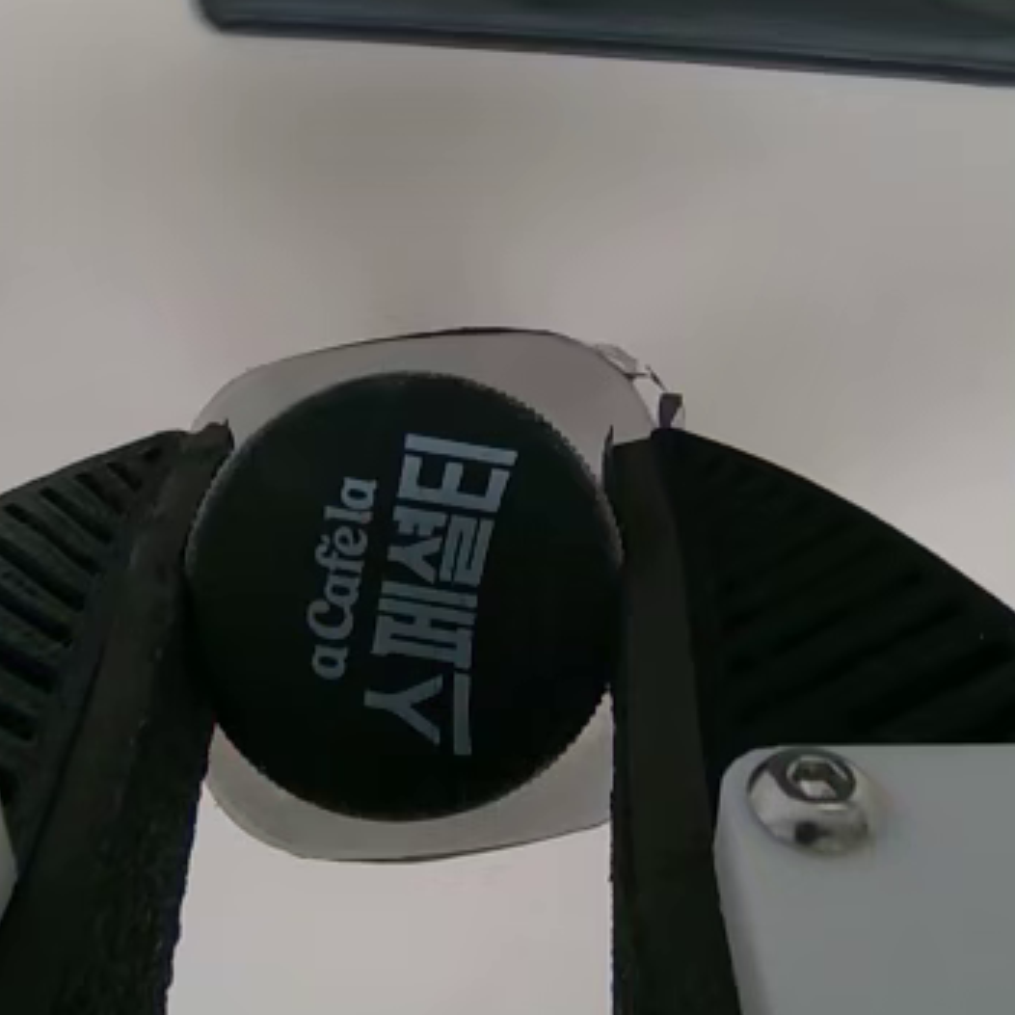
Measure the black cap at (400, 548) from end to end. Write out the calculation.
Real size ≈ 3.6 cm
Edges: (385, 377), (425, 818)
Apparent size = √((425 - 385)² + (818 - 377)²) = 443 px
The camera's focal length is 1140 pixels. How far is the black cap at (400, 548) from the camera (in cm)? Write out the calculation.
Distance from the camera = focal length · real size / apparent size = 1140 · 3.6 / 443 = 9.3 cm
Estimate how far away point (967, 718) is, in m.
0.08
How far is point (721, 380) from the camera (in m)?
0.35
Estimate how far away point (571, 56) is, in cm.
38.5
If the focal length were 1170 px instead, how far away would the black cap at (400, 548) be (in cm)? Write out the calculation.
Distance from the camera = focal length · real size / apparent size = 1170 · 3.6 / 443 = 9.5 cm
